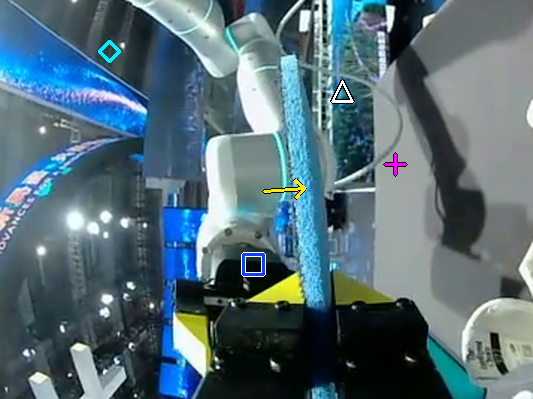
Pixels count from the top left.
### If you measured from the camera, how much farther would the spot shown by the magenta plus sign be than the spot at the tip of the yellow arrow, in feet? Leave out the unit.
2.1

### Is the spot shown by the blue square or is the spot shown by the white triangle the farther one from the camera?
spot shown by the white triangle

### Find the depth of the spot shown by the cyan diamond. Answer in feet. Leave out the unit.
16.2

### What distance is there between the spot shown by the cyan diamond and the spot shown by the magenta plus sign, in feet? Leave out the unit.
19.6

